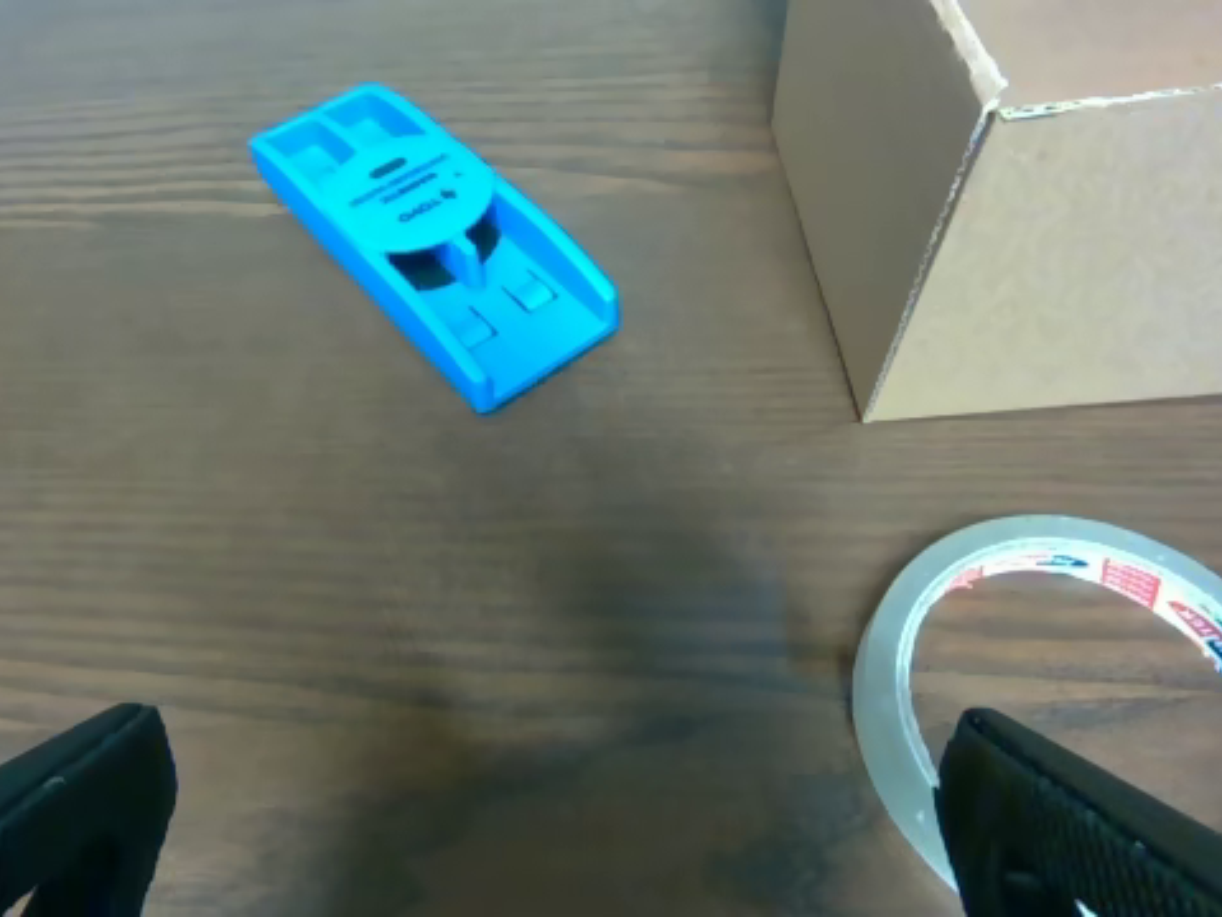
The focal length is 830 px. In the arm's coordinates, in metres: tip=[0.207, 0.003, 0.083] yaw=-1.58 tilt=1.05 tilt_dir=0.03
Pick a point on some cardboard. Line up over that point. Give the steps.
Cardboard: pixel (1083, 245)
Going straight down, the gripper lands at: (574, 869)
Error right in the picture ~ 0.112 m
Error up in the picture ~ 0.110 m
Picture right, in the arm's axes = (cos(yaw), sin(yaw)) = (cos(-1.58), sin(-1.58)) = (-0.009, -1.000)
Picture up, in the arm's axes = (-sin(yaw), cos(yaw)) = (1.000, -0.009)
Move = error right * picture right + error up * picture up = 0.112 * (-0.009, -1.000) + 0.110 * (1.000, -0.009) = (0.109, -0.113) m
Goal = tip + move = (0.207, 0.003) + (0.109, -0.113) = (0.316, -0.110) m
Length of the move = sqrt(0.109**2 + (-0.113)**2) = 0.157 m
Lined up before the move (within 0.02 m)? 0.157 >= 0.02, so no
